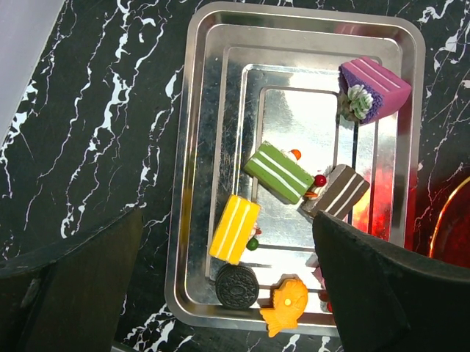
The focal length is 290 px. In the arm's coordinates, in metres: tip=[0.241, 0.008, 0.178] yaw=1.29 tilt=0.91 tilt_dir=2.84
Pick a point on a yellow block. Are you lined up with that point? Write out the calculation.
Yellow block: at (239, 218)
Spot straight below the gripper: (224, 201)
Error right in the picture ≈ 0.014 m
Error up in the picture ≈ -0.015 m
Picture right, in the arm's axes = (cos(yaw), sin(yaw)) = (cos(1.29), sin(1.29)) = (0.277, 0.961)
Picture up, in the arm's axes = (-sin(yaw), cos(yaw)) = (-0.961, 0.277)
Move = error right × picture right + error up × picture up = 0.014 × (0.277, 0.961) + (-0.015) × (-0.961, 0.277) = (0.018, 0.009) m
Goal = tip + move = (0.241, 0.008) + (0.018, 0.009) = (0.259, 0.017) m
Distance to move = √(0.018² + 0.009²) = 0.02012 m
Lined up (within 0.02 m)? 0.02012 ≥ 0.02, so no
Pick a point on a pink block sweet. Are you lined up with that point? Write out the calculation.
Pink block sweet: at (376, 93)
Spot straight below the gripper: (224, 201)
Error right in the picture ≈ 0.144 m
Error up in the picture ≈ 0.104 m
Picture right, in the arm's axes = (cos(yaw), sin(yaw)) = (cos(1.29), sin(1.29)) = (0.277, 0.961)
Picture up, in the arm's axes = (-sin(yaw), cos(yaw)) = (-0.961, 0.277)
Move = error right × picture right + error up × picture up = 0.144 × (0.277, 0.961) + 0.104 × (-0.961, 0.277) = (-0.060, 0.167) m
Goal = tip + move = (0.241, 0.008) + (-0.060, 0.167) = (0.181, 0.175) m
Distance to move = √((-0.060)² + 0.167²) = 0.177 m
Lined up (within 0.02 m)? 0.177 ≥ 0.02, so no
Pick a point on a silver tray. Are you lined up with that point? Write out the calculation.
Silver tray: at (260, 82)
Spot straight below the gripper: (224, 201)
Error right in the picture ≈ 0.039 m
Error up in the picture ≈ 0.131 m
Picture right, in the arm's axes = (cos(yaw), sin(yaw)) = (cos(1.29), sin(1.29)) = (0.277, 0.961)
Picture up, in the arm's axes = (-sin(yaw), cos(yaw)) = (-0.961, 0.277)
Move = error right × picture right + error up × picture up = 0.039 × (0.277, 0.961) + 0.131 × (-0.961, 0.277) = (-0.115, 0.074) m
Goal = tip + move = (0.241, 0.008) + (-0.115, 0.074) = (0.126, 0.082) m
Distance to move = √((-0.115)² + 0.074²) = 0.137 m
Lined up (within 0.02 m)? 0.137 ≥ 0.02, so no
